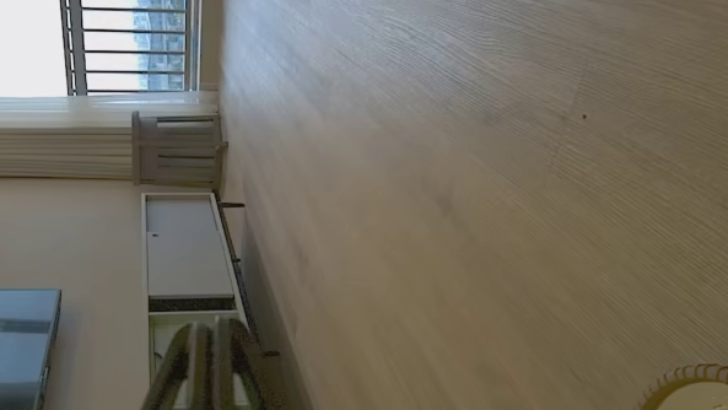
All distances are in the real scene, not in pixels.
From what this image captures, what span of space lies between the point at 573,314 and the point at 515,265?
12.5 cm

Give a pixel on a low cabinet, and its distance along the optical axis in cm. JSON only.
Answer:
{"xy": [184, 254], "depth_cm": 227.3}

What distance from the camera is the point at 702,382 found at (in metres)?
0.44

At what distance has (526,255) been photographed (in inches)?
34.40

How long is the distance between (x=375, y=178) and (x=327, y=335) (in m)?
0.55

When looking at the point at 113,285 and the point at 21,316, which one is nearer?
the point at 21,316

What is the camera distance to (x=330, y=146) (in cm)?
167.3

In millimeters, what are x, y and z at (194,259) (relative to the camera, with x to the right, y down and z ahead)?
(-635, 210, 2250)

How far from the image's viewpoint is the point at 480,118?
973mm

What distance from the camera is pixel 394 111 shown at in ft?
4.18

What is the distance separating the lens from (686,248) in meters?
0.64

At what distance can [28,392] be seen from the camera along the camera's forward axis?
185.8 cm

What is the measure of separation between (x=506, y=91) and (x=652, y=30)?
0.25 metres

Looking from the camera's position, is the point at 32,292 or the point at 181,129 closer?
the point at 32,292

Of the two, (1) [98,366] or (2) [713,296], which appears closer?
(2) [713,296]

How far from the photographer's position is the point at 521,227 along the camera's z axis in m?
0.88

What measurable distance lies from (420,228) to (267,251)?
54.48 inches

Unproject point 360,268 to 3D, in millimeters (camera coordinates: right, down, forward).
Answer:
(-11, 150, 1460)
